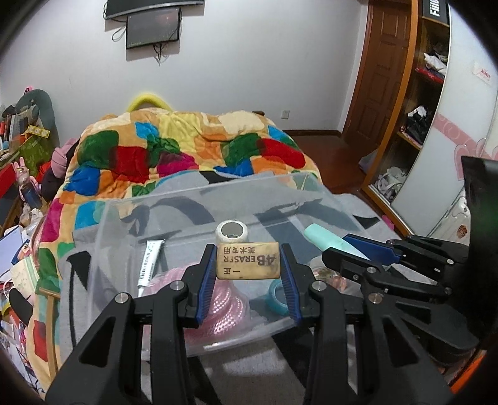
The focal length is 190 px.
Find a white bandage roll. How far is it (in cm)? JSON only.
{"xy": [232, 231], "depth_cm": 22.9}
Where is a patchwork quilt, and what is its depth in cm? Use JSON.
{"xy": [125, 155], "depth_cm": 50.4}
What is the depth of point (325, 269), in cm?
17.8
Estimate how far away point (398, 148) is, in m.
1.116
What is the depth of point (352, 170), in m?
1.603
